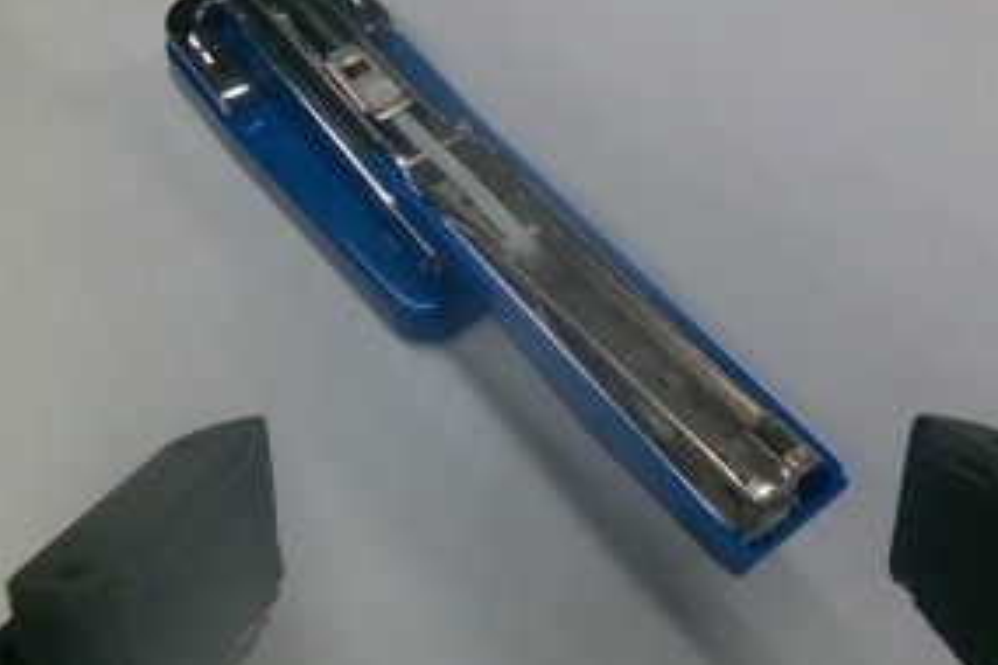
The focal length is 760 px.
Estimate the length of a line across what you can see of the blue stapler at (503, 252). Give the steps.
Real size ≈ 4.4 cm
Opposite edges: (418, 337), (560, 196)
Size in pixels = √((560 − 418)² + (337 − 196)²) = 200 px
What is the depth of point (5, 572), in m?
0.154
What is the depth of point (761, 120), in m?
0.204
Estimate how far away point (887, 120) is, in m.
0.203
